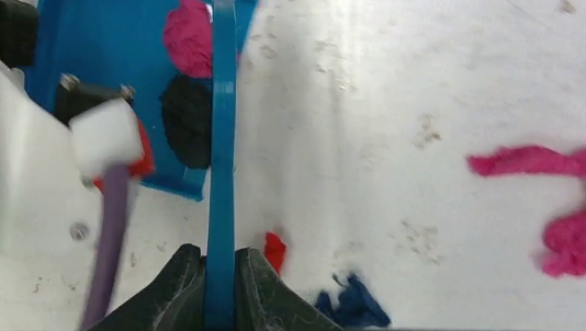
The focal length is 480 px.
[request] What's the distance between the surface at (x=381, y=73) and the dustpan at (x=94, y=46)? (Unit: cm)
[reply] approx. 17.3 cm
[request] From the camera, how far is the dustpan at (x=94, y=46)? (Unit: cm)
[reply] approx. 28.5 cm
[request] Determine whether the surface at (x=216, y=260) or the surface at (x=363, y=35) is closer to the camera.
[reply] the surface at (x=216, y=260)
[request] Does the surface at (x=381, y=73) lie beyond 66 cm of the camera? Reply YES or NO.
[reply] NO
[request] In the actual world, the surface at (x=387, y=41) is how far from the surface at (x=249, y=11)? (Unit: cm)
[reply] approx. 8.1 cm
